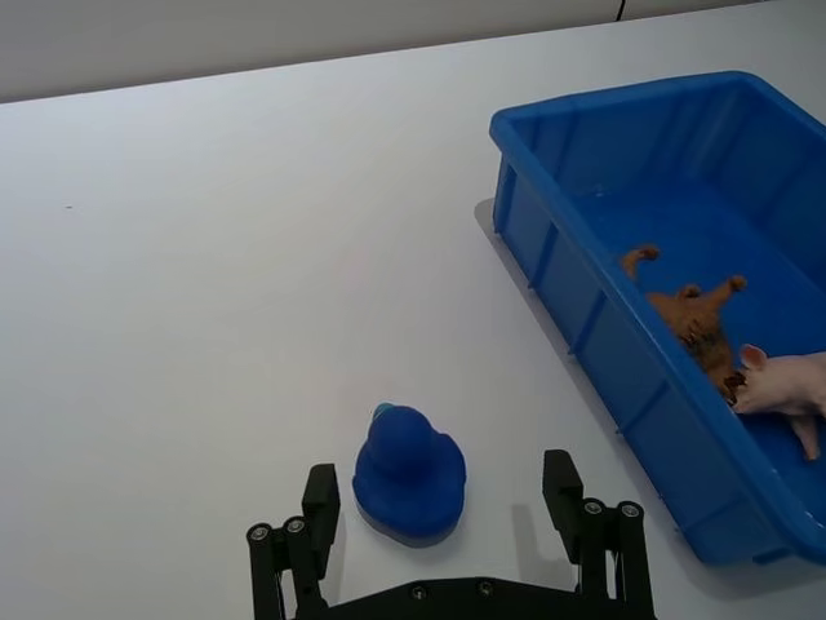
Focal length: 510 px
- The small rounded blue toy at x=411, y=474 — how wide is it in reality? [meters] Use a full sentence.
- The small rounded blue toy at x=411, y=474 is roughly 0.045 m across.
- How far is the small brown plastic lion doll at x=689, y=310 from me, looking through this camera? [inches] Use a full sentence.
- The small brown plastic lion doll at x=689, y=310 lies at roughly 9.4 in from the camera.
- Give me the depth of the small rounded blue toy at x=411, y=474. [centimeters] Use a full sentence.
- From the lens, the small rounded blue toy at x=411, y=474 is about 19.1 cm away.
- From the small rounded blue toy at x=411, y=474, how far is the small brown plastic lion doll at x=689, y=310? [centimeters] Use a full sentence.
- The segment joining the small rounded blue toy at x=411, y=474 and the small brown plastic lion doll at x=689, y=310 has a length of 15.3 cm.
